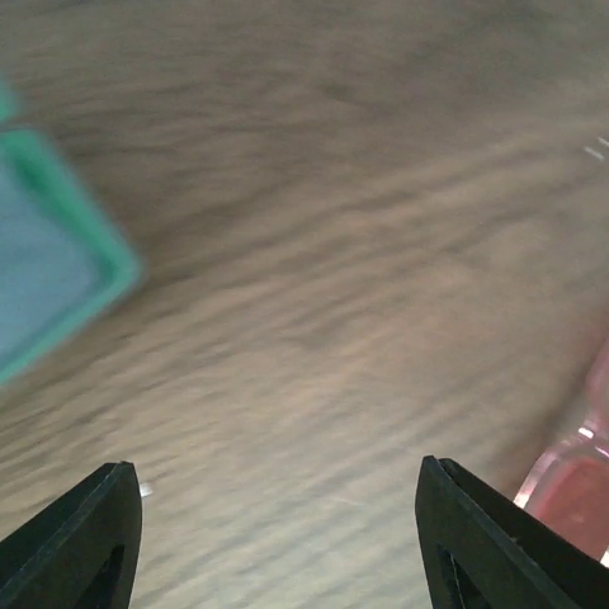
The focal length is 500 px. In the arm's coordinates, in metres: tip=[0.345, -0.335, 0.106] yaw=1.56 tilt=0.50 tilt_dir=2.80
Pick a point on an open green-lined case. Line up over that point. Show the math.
Open green-lined case: at (80, 211)
Where the gripper would land: (236, 411)
Gap right in the picture ≈ -0.052 m
Gap up in the picture ≈ 0.070 m
Picture right, in the arm's axes = (cos(yaw), sin(yaw)) = (cos(1.56), sin(1.56)) = (0.011, 1.000)
Picture up, in the arm's axes = (-sin(yaw), cos(yaw)) = (-1.000, 0.011)
Move = gap right × picture right + gap up × picture up = -0.052 × (0.011, 1.000) + 0.070 × (-1.000, 0.011) = (-0.071, -0.051) m
Goal = tip + move = (0.345, -0.335) + (-0.071, -0.051) = (0.274, -0.386) m
Length of the move = √((-0.071)² + (-0.051)²) = 0.087 m
Lined up before moving (within 0.02 m)? 0.087 ≥ 0.02, so no
